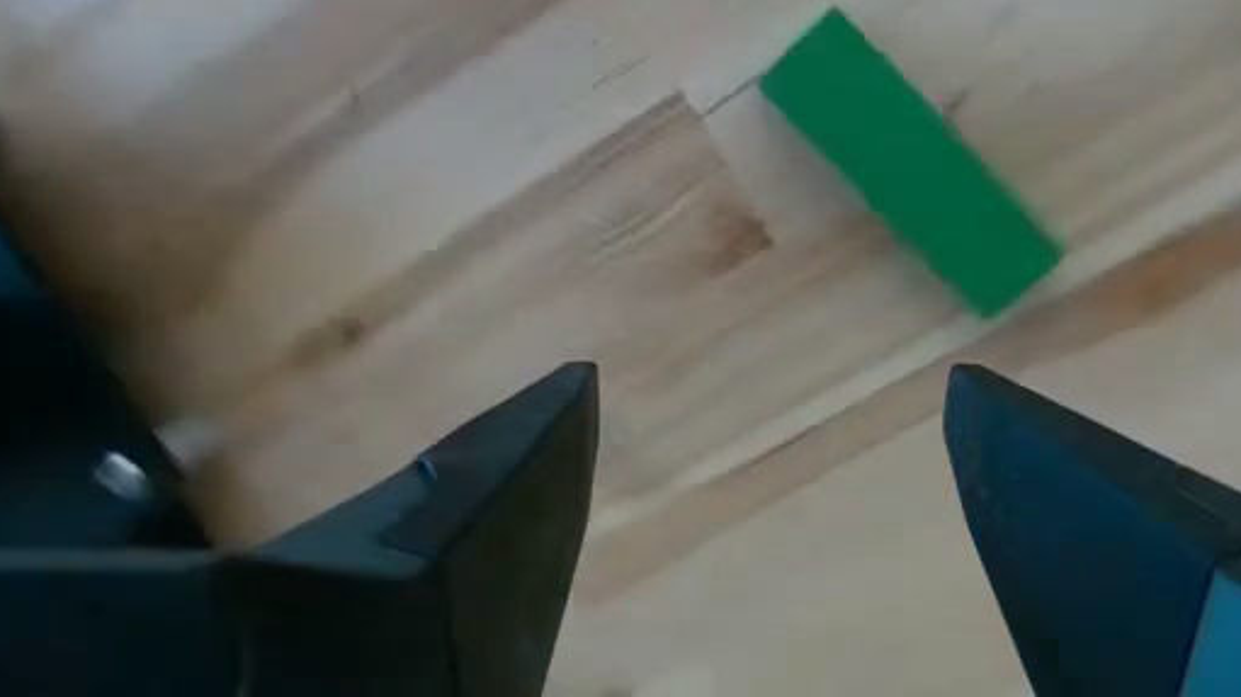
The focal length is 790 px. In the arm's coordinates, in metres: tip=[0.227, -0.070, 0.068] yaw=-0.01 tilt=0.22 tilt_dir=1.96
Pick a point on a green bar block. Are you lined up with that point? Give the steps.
Green bar block: at (909, 166)
Where the gripper would land: (788, 293)
Error right in the picture ≈ 0.026 m
Error up in the picture ≈ 0.031 m
Picture right, in the arm's axes = (cos(yaw), sin(yaw)) = (cos(-0.01), sin(-0.01)) = (1.000, -0.010)
Picture up, in the arm's axes = (-sin(yaw), cos(yaw)) = (0.010, 1.000)
Move = error right · picture right + error up · picture up = 0.026 · (1.000, -0.010) + 0.031 · (0.010, 1.000) = (0.026, 0.031) m
New position = tip + move = (0.227, -0.070) + (0.026, 0.031) = (0.253, -0.039) m
Length of the move = √(0.026² + 0.031²) = 0.040 m
Lined up (within 0.02 m)? 0.040 ≥ 0.02, so no
